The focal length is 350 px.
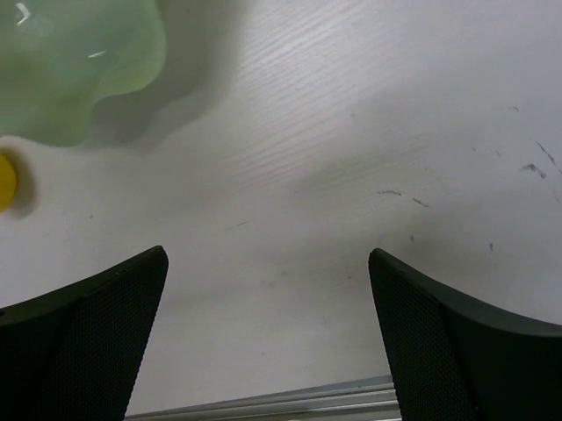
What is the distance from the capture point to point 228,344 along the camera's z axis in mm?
307

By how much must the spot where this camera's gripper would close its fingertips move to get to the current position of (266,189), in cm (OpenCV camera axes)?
(-0.5, -3.6, 11.2)

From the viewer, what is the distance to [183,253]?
29.5 cm

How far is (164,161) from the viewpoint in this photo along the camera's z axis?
0.277m

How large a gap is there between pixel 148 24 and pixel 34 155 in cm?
16.6

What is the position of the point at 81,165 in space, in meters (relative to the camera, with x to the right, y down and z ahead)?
(-0.175, -0.044, 0.298)

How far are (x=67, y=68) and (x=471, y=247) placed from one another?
1.076 ft

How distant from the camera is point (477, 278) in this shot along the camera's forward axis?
0.784 feet

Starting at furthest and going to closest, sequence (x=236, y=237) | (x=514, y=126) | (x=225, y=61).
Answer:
1. (x=236, y=237)
2. (x=225, y=61)
3. (x=514, y=126)

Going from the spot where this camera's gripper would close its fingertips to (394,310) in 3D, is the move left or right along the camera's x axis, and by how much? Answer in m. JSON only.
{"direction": "right", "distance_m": 0.044}

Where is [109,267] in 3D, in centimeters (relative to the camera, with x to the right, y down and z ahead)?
(-16.0, 4.8, 31.9)

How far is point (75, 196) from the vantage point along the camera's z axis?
12.12 inches

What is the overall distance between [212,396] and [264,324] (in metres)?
0.103

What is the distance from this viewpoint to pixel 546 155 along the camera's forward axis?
0.210 metres

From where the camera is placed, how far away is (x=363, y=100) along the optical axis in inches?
8.98

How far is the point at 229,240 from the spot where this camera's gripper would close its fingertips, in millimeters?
136

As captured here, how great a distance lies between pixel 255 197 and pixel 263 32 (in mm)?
116

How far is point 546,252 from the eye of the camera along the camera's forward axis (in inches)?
8.80

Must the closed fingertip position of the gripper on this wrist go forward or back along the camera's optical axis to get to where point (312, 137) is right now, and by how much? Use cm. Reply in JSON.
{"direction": "forward", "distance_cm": 9.3}

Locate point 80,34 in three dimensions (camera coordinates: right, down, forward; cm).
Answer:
(-15.4, -13.9, 26.0)

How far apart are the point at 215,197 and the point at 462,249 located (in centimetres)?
18.5

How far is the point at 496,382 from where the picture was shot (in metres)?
0.061

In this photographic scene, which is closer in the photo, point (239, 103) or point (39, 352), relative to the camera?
point (39, 352)

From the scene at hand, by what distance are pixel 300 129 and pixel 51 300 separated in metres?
0.191

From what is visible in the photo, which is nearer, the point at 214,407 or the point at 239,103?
the point at 239,103

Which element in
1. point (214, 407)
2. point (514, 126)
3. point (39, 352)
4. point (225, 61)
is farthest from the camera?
point (214, 407)

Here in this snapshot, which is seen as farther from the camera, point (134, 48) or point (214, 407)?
point (214, 407)
